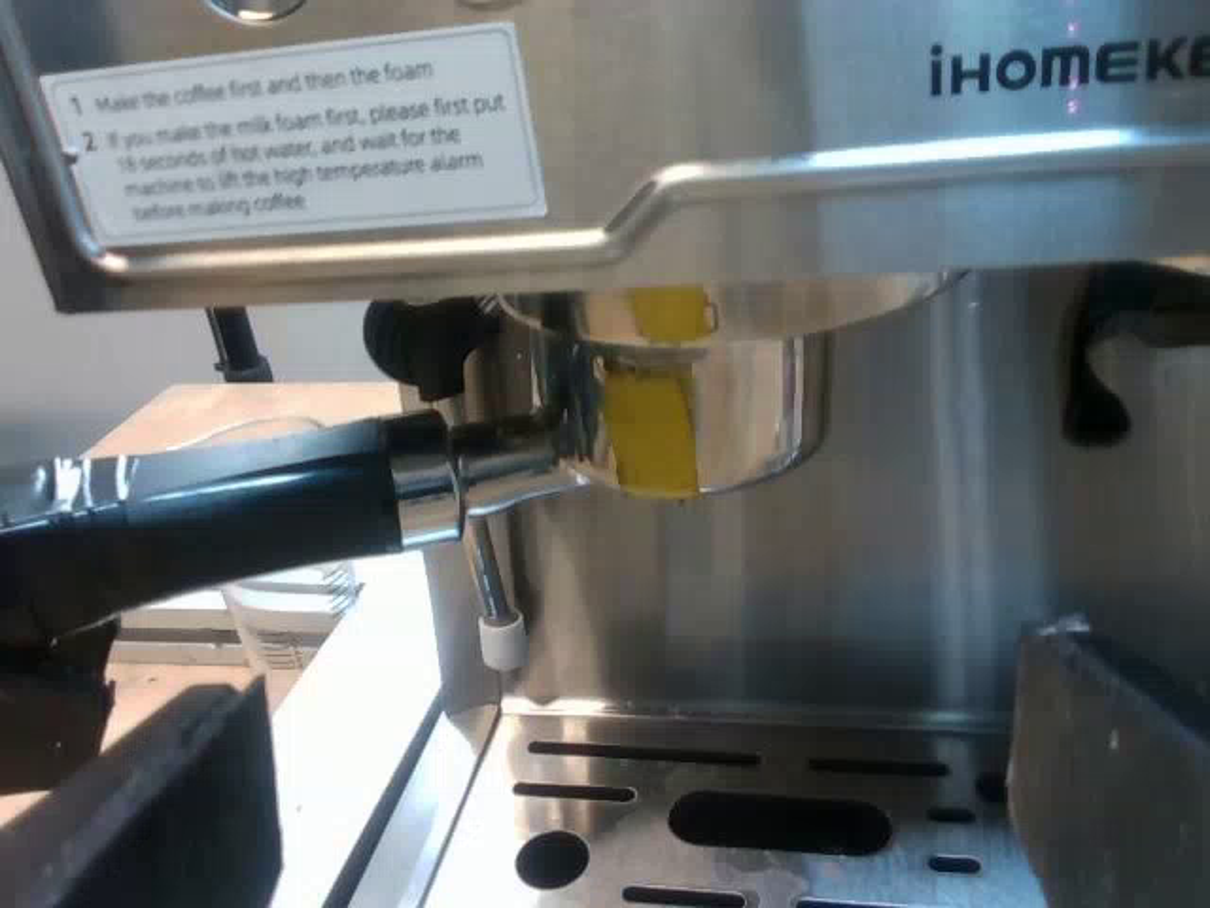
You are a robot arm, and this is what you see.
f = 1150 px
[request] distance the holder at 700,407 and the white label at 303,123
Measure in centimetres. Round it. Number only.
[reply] 9
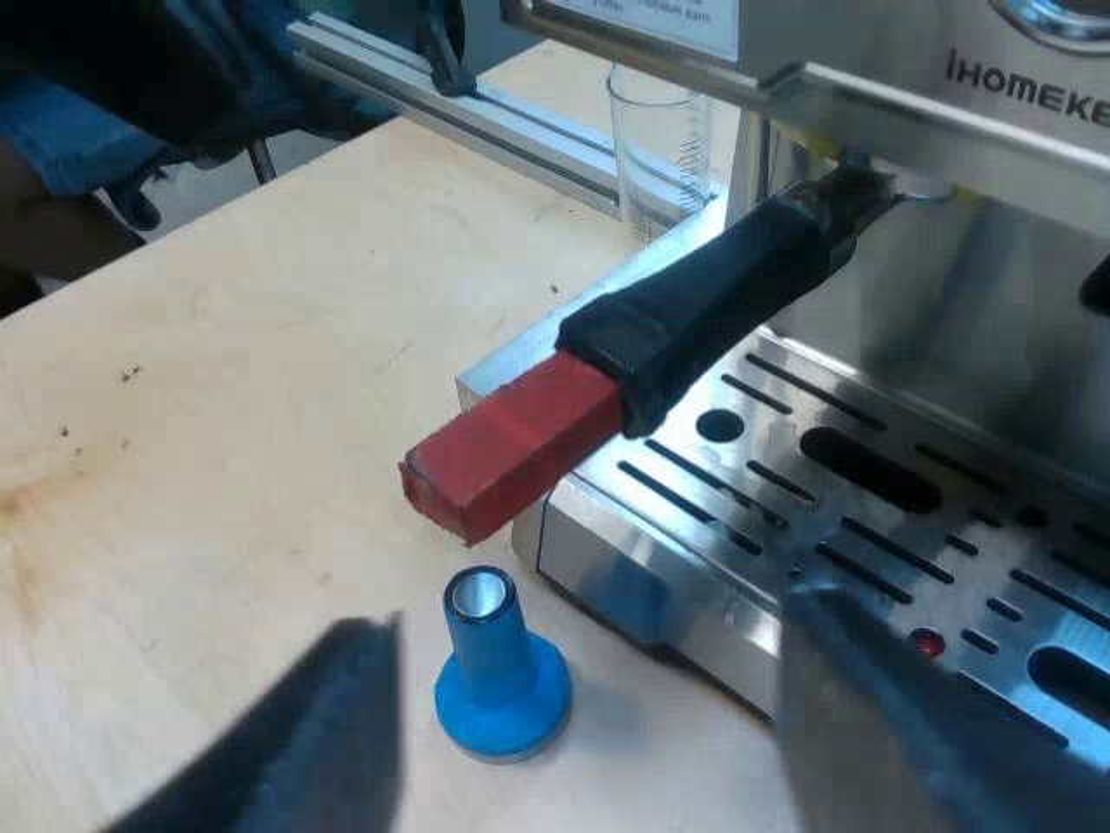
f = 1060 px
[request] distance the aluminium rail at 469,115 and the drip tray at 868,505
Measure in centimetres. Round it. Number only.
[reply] 41
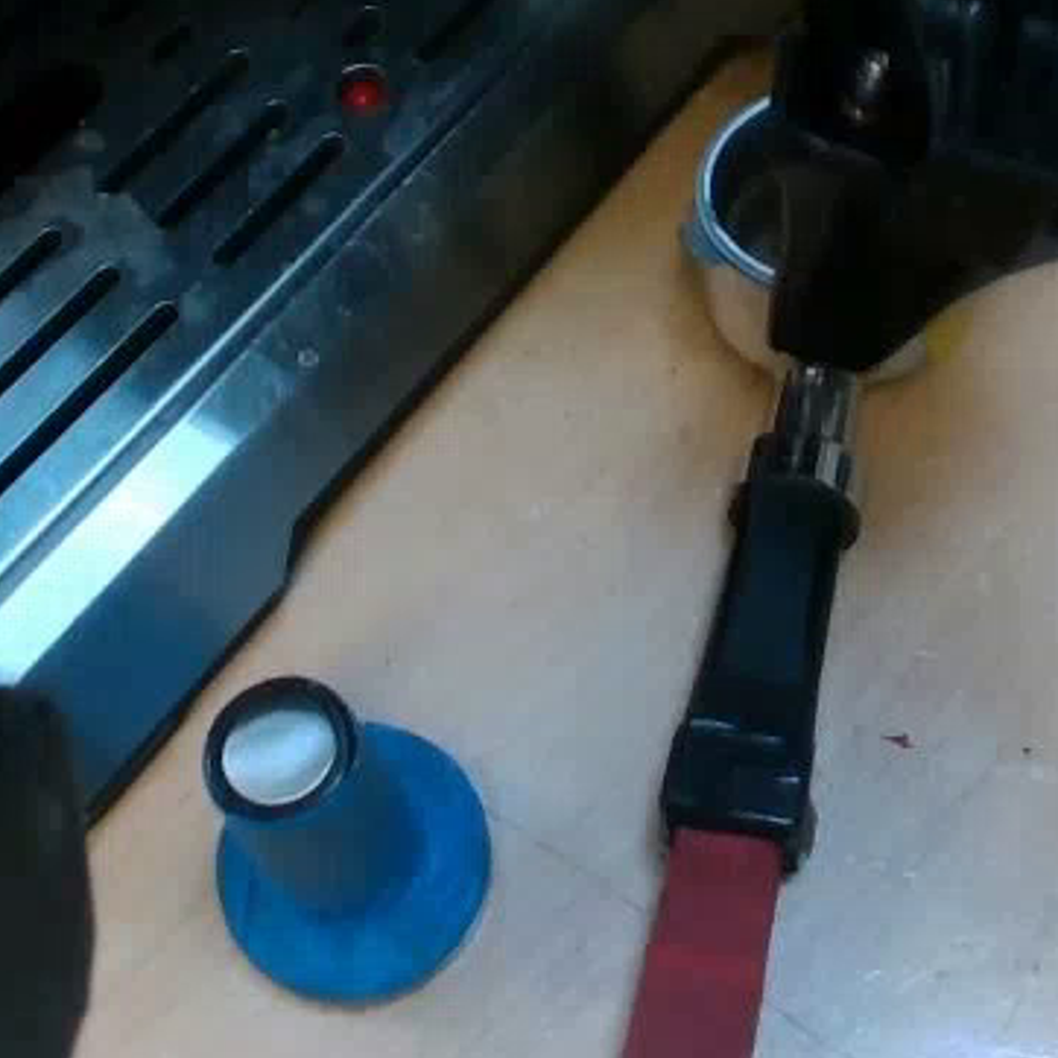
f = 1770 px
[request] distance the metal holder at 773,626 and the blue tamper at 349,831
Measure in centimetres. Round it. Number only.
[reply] 9
